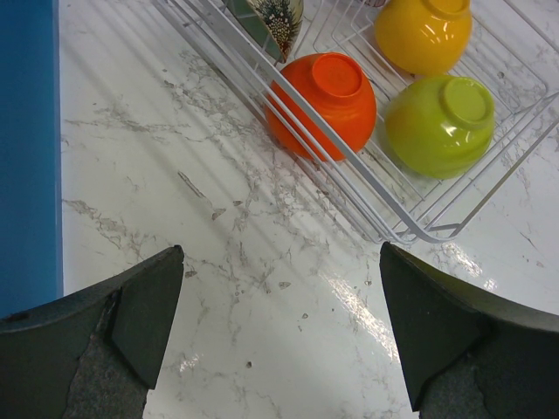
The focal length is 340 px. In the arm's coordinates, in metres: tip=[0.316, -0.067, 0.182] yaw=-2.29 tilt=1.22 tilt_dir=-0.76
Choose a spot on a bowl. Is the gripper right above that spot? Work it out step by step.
Bowl: pixel (439, 122)
Where the gripper would land: (260, 294)
Error right in the image: about 0.165 m
Error up in the image: about 0.153 m
Image right, in the arm's axes = (cos(yaw), sin(yaw)) = (cos(-2.29), sin(-2.29)) = (-0.659, -0.752)
Image up, in the arm's axes = (-sin(yaw), cos(yaw)) = (0.752, -0.659)
Move = error right * image right + error up * image up = 0.165 * (-0.659, -0.752) + 0.153 * (0.752, -0.659) = (0.006, -0.225) m
Goal = tip + move = (0.316, -0.067) + (0.006, -0.225) = (0.322, -0.292) m
Distance to move = sqrt(0.006^2 + (-0.225)^2) = 0.225 m
Lined up (within 0.02 m)? 0.225 >= 0.02, so no
